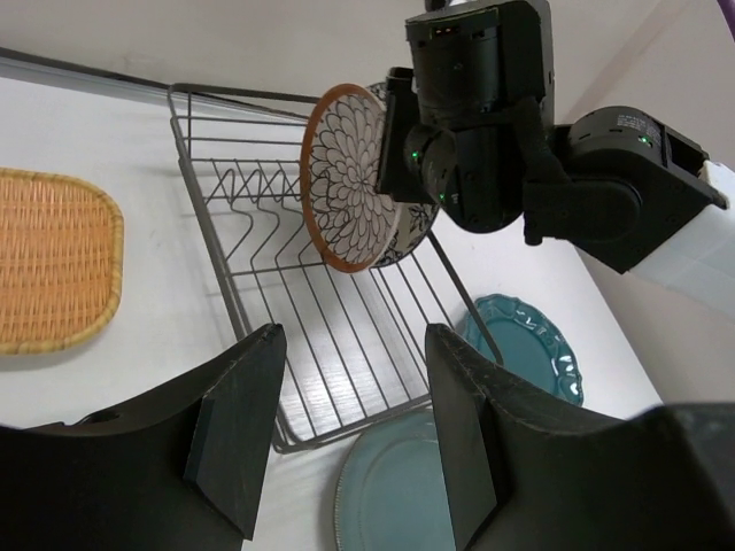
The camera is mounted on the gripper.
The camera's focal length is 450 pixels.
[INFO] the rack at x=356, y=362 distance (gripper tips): 37 cm
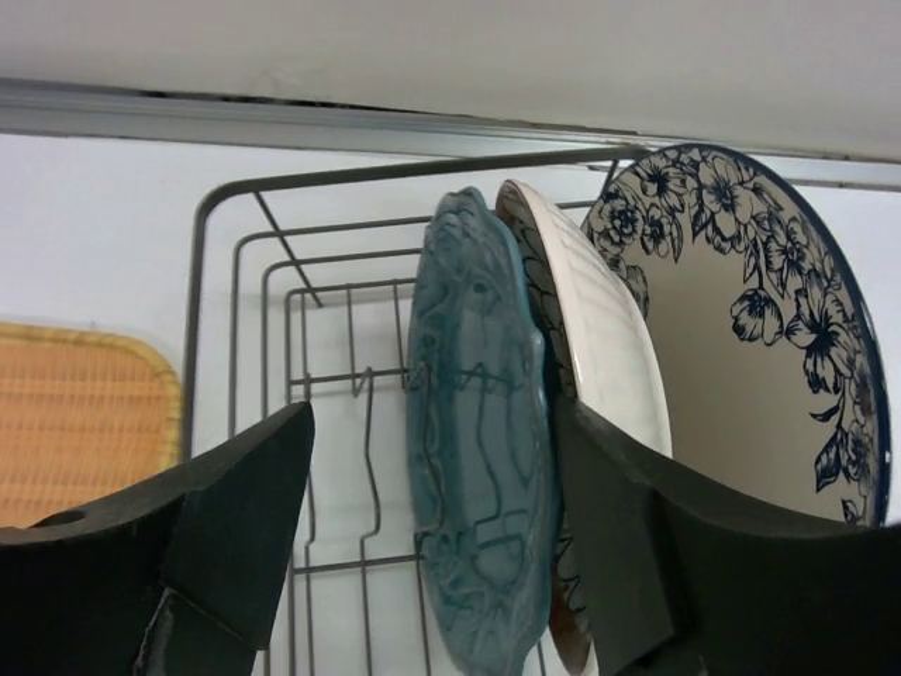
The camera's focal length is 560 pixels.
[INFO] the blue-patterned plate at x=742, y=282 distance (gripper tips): 13 cm
